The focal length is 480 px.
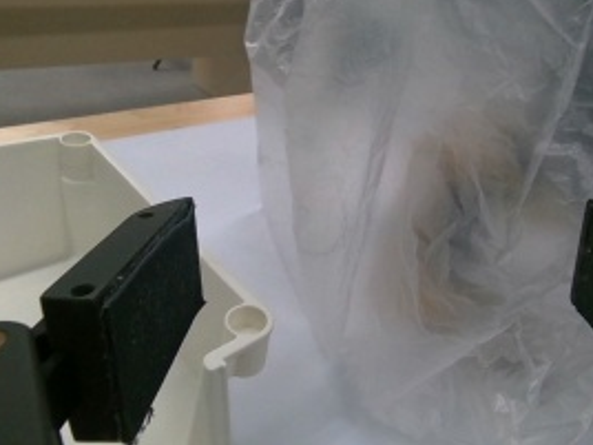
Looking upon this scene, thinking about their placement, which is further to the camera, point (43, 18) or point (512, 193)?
point (43, 18)

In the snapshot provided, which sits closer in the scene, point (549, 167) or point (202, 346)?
point (549, 167)

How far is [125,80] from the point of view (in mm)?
2279

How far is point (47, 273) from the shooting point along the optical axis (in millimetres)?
311

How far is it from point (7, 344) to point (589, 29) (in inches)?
5.84

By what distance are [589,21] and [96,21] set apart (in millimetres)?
1599

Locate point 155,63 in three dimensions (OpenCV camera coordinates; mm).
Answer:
(-709, -813, 2504)

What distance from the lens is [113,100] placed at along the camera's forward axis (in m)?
2.095

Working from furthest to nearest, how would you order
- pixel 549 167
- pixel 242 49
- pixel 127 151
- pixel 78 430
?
1. pixel 242 49
2. pixel 127 151
3. pixel 549 167
4. pixel 78 430

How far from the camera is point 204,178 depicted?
43.0 centimetres

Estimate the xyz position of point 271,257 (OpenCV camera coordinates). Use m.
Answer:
(-0.017, 0.026, 0.351)

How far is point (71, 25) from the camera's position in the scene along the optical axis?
1.437m

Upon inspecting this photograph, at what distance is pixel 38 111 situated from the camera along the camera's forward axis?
1.942 meters

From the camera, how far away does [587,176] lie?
13.5 centimetres

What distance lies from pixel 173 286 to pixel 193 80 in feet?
8.054

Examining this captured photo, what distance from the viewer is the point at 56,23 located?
141.0 cm

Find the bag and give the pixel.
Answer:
[487, 173]
